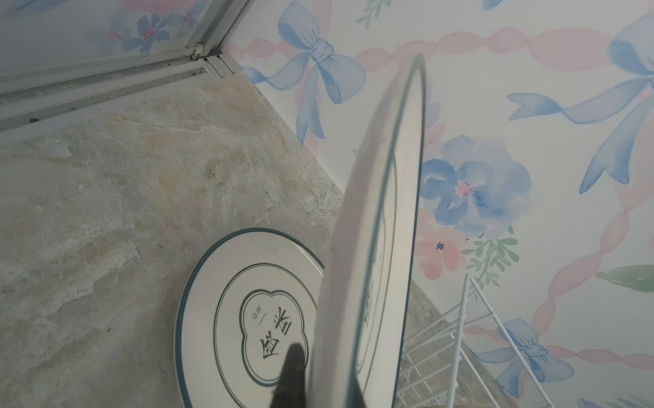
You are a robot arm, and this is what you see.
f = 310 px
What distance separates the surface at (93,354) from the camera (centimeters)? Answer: 18.3 cm.
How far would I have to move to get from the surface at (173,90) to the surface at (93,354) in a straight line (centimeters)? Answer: Somewhere around 23.9 cm.
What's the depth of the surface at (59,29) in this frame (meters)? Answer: Depth: 0.255 m.
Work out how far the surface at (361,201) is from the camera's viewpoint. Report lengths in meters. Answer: Its depth is about 0.080 m.
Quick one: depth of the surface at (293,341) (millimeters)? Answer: The depth is 280 mm.
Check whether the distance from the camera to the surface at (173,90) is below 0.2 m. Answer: nope
